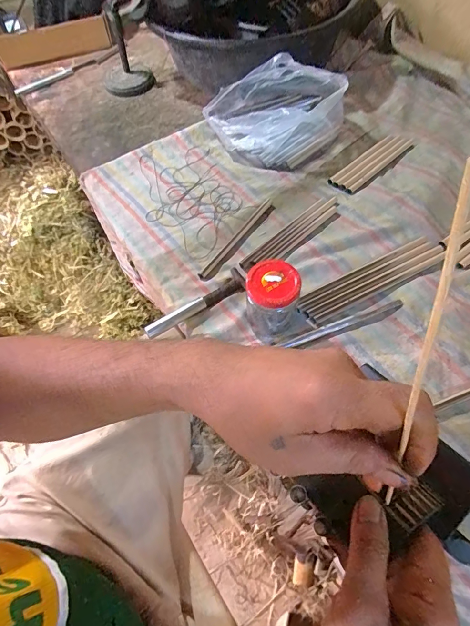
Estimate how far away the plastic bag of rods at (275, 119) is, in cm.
65.5
